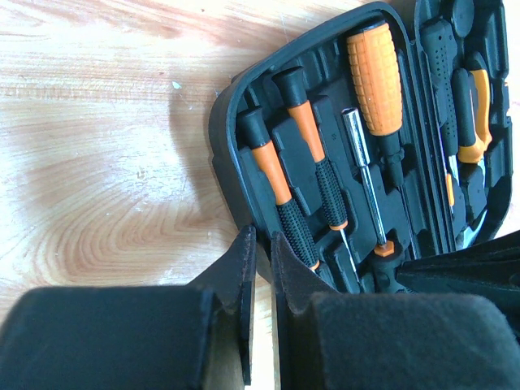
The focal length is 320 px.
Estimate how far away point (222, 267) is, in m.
0.096
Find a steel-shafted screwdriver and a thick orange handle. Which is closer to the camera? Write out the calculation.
Steel-shafted screwdriver: pixel (288, 80), depth ~ 14.4 cm
Thick orange handle: pixel (372, 57), depth ~ 16.8 cm
Compare the depths: 14.4 < 16.8
Closer: steel-shafted screwdriver
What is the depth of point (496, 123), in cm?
24.7
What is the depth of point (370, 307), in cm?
3.3
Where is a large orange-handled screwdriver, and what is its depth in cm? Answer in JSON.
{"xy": [249, 119], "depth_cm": 13.4}
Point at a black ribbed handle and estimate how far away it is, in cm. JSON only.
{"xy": [296, 231], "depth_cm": 15.8}
